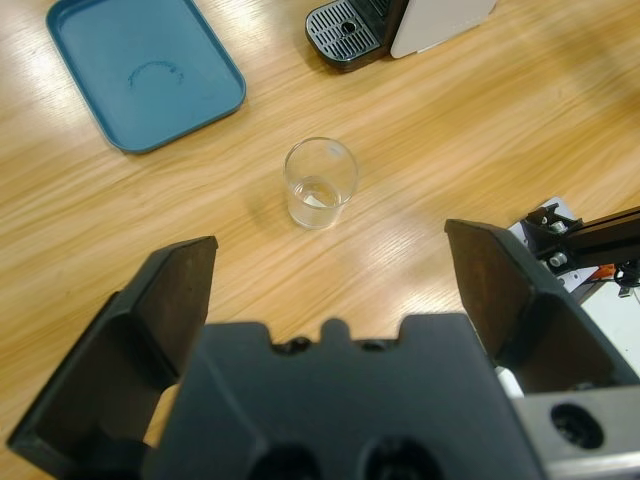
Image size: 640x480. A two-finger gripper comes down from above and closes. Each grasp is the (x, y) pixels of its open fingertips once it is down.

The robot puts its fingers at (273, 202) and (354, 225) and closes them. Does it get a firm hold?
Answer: No

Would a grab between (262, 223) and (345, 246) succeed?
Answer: No

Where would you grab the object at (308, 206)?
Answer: [[278, 172], [358, 196]]

